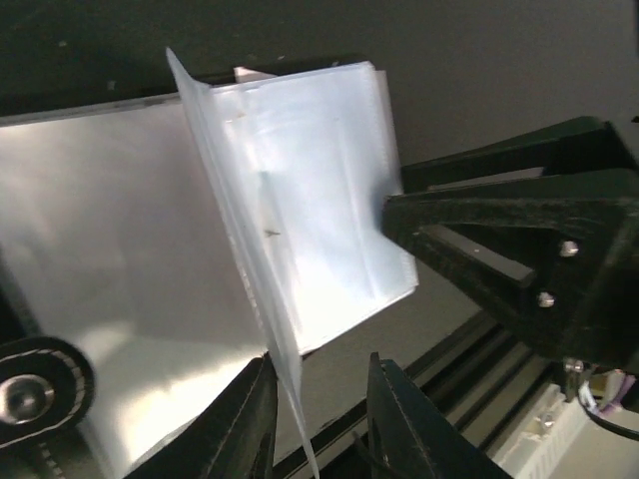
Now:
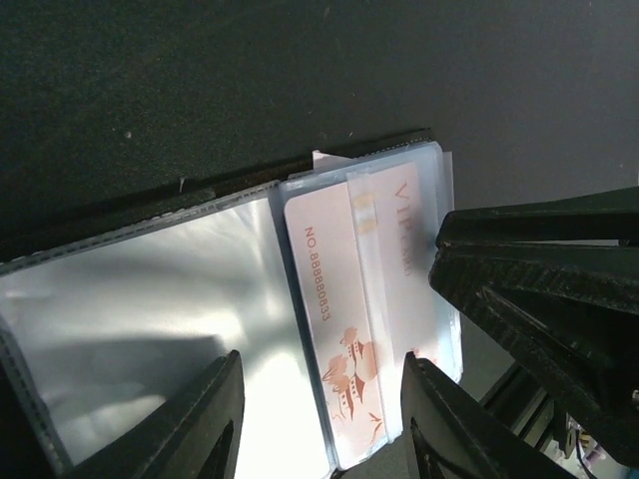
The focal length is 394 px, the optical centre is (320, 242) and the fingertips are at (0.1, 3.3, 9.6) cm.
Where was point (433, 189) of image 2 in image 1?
[368, 106]
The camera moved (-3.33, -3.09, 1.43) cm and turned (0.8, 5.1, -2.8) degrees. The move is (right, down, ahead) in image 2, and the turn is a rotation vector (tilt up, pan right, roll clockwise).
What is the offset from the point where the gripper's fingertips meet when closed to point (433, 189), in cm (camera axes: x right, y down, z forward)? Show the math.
Match in image 1: (368, 106)
Lens distortion: small
Without the rotation = (368, 106) rotated by (-0.8, -5.1, 2.8) degrees = (339, 115)
Parallax in x = 339 - 433 = -94 px
Pixels from centre = 339 - 320 = 19 px
Depth = (focal length × move right - pixels from centre × move ahead) / parallax = (394 × (-3.33) - 19 × 1.43) / (-94) = (-1312.02 - 27.17) / (-94) = -1339.19 / (-94) = 14.2 cm
Right of the camera = (x - centre x) × depth / focal length = (433 - 320) × 14.2 / 394 = 4.1 cm
Down from the camera = (y - centre y) × depth / focal length = (189 - 242) × 14.2 / 394 = -1.9 cm
From the fingertips = (right, down, depth) - fingertips = (4.1, -1.9, 14.2) - (0.1, 3.3, 9.6) = (4.0, -5.2, 4.6) cm
Is that point where the fingertips would close? no
